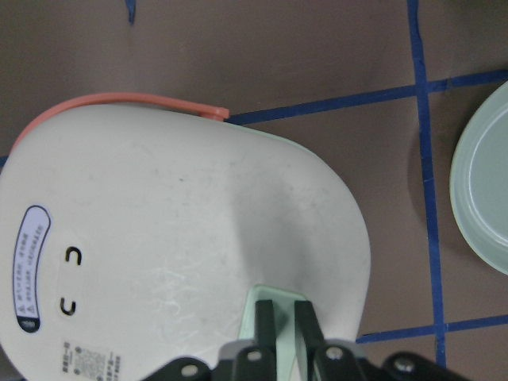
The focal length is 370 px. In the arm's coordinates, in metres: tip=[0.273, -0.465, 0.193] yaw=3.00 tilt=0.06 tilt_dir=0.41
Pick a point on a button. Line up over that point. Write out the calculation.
Button: at (255, 298)
Where the gripper would land: (283, 322)
Gap right in the picture: about -0.012 m
Gap up in the picture: about 0.009 m
Picture right, in the arm's axes = (cos(yaw), sin(yaw)) = (cos(3.00), sin(3.00)) = (-0.990, 0.141)
Picture up, in the arm's axes = (-sin(yaw), cos(yaw)) = (-0.141, -0.990)
Move = gap right * picture right + gap up * picture up = -0.012 * (-0.990, 0.141) + 0.009 * (-0.141, -0.990) = (0.011, -0.011) m
Goal = tip + move = (0.273, -0.465) + (0.011, -0.011) = (0.284, -0.476) m
Length of the move = sqrt(0.011^2 + (-0.011)^2) = 0.016 m
Already lined up (within 0.02 m)? 0.016 < 0.02, so yes
